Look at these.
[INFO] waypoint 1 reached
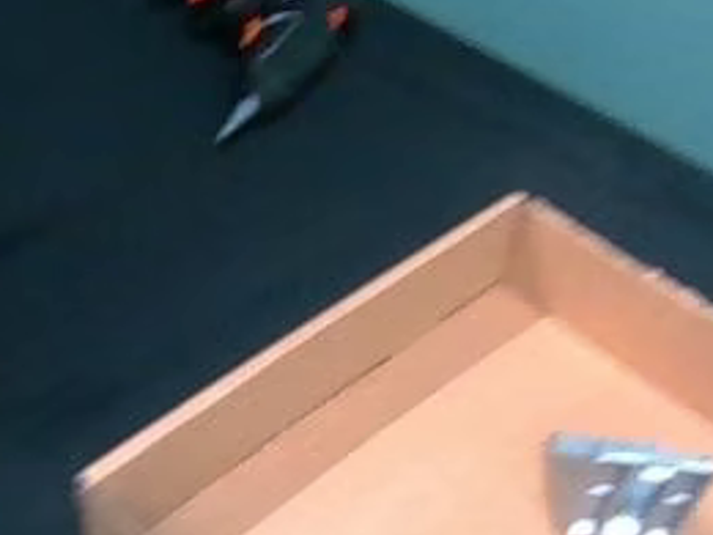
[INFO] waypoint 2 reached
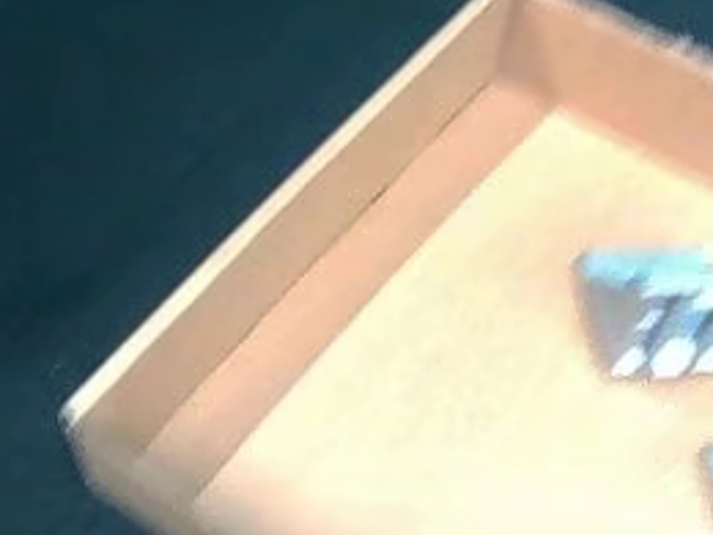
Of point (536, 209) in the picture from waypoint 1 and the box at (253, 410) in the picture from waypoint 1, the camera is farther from point (536, 209) in the picture from waypoint 1.
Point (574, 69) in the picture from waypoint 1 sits 88.6 centimeters from the camera.
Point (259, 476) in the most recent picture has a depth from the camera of 29.1 centimeters.
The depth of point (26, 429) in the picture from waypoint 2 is 29.6 centimeters.
